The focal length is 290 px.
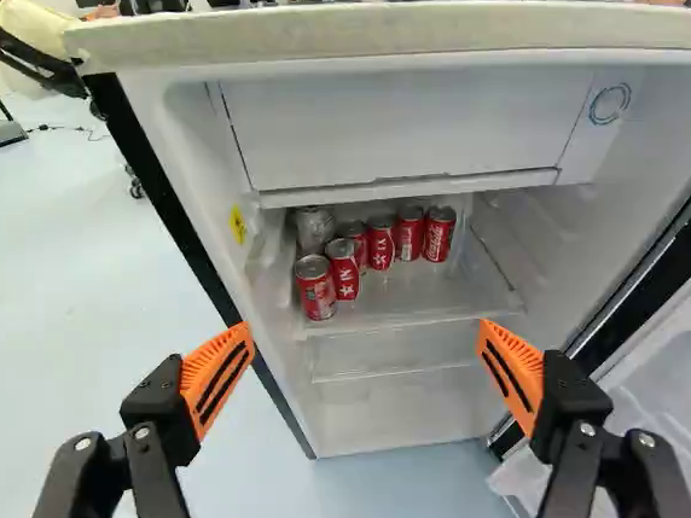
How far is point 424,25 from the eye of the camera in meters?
0.149

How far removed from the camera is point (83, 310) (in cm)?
108.4

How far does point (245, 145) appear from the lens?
0.896ft

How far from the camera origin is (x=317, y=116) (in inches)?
10.13

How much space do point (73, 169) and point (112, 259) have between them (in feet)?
4.541

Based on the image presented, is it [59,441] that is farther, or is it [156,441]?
[59,441]

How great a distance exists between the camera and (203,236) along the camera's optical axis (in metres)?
0.241

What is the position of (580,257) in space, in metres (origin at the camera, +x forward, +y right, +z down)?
(0.343, 0.299, -0.001)

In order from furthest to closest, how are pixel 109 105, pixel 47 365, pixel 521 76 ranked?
pixel 47 365 > pixel 521 76 > pixel 109 105

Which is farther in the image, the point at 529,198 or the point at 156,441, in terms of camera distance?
the point at 529,198

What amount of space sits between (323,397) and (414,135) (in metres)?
0.634

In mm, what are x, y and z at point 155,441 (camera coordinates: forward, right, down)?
(103, -67, 64)

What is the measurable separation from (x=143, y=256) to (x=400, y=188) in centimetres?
134.9

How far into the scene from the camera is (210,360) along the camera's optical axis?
0.464 ft

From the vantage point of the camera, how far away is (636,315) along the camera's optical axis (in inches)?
10.86

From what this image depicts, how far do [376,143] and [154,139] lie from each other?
177mm

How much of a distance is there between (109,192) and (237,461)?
1828mm

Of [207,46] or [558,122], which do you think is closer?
[207,46]

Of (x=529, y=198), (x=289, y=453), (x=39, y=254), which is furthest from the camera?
(x=39, y=254)

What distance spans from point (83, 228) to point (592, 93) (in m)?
1.989

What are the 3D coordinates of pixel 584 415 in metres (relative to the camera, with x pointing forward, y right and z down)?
(0.098, 0.089, 0.059)

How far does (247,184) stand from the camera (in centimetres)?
30.2

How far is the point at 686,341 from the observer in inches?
8.53
